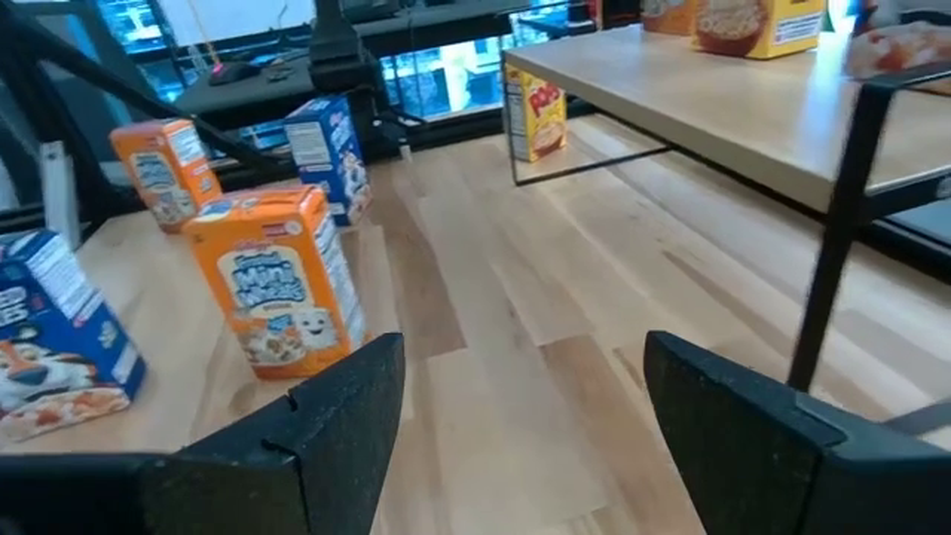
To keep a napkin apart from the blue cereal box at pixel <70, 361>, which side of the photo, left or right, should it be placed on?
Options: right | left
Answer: right
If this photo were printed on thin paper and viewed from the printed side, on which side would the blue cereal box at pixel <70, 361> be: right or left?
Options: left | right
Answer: left
